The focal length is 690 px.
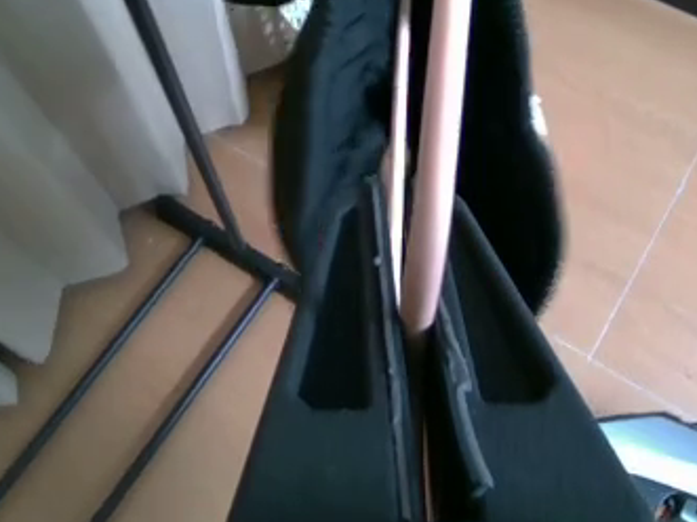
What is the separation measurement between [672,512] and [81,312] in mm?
971

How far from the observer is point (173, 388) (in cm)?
115.5

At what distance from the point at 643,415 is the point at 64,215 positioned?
845 millimetres

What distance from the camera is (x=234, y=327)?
1189 millimetres

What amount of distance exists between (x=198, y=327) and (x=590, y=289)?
689 millimetres

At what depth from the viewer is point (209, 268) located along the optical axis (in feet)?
4.081

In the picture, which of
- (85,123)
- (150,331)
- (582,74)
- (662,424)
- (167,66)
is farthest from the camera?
(582,74)

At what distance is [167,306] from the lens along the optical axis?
1.216 metres

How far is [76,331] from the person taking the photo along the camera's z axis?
1198 millimetres

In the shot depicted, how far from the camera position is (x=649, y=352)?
1157mm

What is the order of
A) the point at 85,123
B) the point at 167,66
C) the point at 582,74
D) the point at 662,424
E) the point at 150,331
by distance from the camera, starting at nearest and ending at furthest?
the point at 167,66, the point at 662,424, the point at 85,123, the point at 150,331, the point at 582,74

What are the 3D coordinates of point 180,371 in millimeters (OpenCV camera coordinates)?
(-285, 186, 1167)

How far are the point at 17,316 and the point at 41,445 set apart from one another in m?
0.223

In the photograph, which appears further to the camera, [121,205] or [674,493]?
[121,205]

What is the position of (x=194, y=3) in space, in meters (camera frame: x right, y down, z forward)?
(-0.238, -0.400, 1.040)

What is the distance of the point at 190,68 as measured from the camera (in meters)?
1.164

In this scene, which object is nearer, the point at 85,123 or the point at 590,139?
the point at 85,123

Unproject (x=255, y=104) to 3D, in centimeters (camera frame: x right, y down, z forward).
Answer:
(-19.1, -32.3, 139.3)

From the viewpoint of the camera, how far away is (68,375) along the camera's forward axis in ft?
3.827

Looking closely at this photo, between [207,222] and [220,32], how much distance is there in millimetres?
340

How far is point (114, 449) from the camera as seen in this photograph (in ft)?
3.659

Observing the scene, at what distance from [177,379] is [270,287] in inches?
8.67

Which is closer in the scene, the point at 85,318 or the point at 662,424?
the point at 662,424
